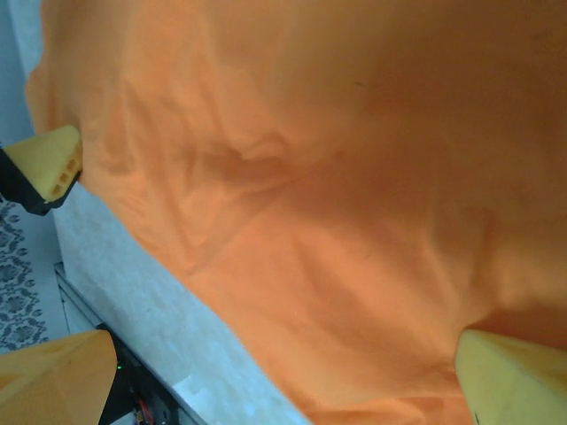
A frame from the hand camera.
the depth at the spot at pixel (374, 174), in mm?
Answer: About 113 mm from the camera.
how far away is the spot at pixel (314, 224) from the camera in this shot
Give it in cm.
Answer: Its depth is about 12.9 cm.
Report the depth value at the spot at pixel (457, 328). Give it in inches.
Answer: About 4.1 in from the camera.
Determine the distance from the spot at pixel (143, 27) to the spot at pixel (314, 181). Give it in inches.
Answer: ~5.3 in
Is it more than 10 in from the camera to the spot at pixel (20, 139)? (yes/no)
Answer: Yes
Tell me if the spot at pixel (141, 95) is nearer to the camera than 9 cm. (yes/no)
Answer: No
